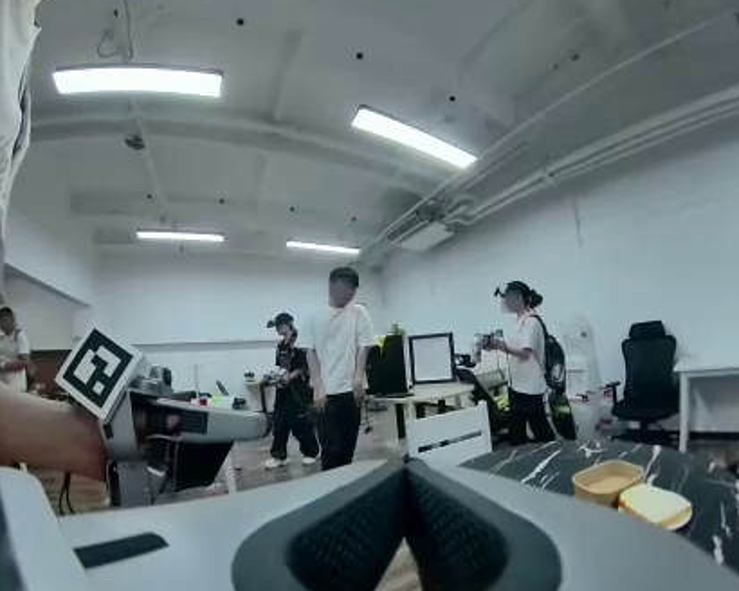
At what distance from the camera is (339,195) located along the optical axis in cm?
403.9

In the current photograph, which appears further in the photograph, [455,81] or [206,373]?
[206,373]

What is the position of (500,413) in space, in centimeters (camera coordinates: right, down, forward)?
(114.2, 103.0, 207.6)

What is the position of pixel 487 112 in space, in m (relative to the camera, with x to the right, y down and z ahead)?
(1.286, -2.162, 2.722)

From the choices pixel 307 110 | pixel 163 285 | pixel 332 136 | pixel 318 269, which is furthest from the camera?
pixel 318 269

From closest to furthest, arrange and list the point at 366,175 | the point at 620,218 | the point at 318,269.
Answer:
the point at 620,218, the point at 366,175, the point at 318,269

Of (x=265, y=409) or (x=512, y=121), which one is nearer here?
(x=512, y=121)

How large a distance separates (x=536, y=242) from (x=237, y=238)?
185.01 inches

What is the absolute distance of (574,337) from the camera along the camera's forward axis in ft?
7.414

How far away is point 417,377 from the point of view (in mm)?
2310

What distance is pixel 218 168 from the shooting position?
315.3cm

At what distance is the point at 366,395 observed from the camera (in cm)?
203.5

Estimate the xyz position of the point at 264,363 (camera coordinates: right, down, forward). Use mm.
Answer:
(-1967, 1206, 4835)

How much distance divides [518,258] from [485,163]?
1.266 m

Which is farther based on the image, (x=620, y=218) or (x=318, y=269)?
(x=318, y=269)

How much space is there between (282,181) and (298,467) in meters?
3.489

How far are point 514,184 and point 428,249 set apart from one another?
7.472 feet

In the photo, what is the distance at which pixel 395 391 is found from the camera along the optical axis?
1990 millimetres

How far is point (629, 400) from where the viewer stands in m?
1.600

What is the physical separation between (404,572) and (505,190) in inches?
135.23

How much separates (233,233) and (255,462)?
12.255ft

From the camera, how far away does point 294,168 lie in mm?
3370

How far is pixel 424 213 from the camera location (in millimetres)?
3798
